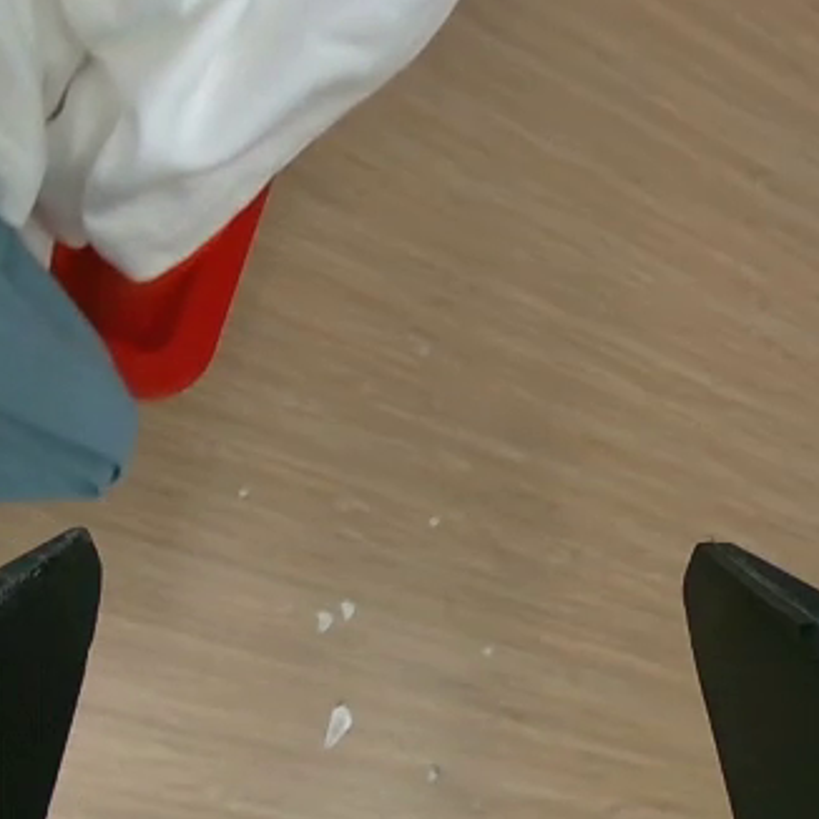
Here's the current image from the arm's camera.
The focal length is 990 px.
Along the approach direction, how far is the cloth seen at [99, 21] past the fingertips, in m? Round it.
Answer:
0.14
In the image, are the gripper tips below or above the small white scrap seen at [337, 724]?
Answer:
above
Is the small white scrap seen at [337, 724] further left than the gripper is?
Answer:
yes
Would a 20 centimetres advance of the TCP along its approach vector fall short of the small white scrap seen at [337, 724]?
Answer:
no
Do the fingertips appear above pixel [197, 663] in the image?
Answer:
yes
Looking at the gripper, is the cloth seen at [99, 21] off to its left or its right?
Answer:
left
